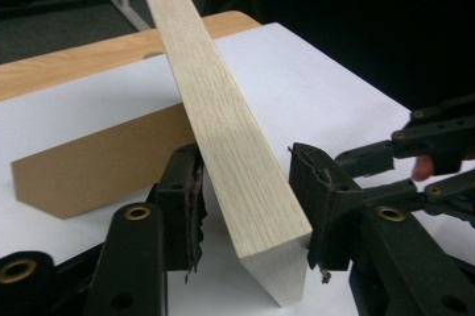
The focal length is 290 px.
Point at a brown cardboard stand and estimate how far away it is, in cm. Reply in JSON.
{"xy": [75, 177], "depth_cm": 25.0}
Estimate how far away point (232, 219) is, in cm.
7.9
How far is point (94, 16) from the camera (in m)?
1.622
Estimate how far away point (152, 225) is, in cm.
6.6
